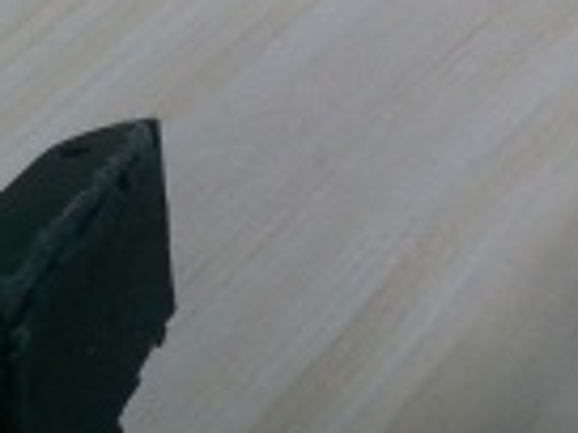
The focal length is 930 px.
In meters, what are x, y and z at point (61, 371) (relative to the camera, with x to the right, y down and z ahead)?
(-0.017, 0.012, 0.077)

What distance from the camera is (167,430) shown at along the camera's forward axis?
13.9cm

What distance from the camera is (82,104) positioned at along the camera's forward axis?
161 mm

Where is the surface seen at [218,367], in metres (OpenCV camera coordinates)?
(-0.010, 0.022, 0.143)

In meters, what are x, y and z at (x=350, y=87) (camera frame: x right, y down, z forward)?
(0.011, -0.023, 0.162)

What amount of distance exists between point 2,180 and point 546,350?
9.1 cm

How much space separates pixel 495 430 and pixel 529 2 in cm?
8.0

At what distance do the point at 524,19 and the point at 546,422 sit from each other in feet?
0.244

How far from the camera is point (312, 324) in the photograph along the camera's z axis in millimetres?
145

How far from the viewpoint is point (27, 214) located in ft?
0.266

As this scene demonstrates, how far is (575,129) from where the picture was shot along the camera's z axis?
0.516 ft

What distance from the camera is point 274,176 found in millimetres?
155

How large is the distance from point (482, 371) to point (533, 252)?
0.071 feet

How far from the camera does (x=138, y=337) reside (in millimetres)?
93

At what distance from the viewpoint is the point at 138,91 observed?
16.2 centimetres

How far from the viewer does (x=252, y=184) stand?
15.4cm

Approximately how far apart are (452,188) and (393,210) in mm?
11

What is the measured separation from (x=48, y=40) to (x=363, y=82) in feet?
0.182
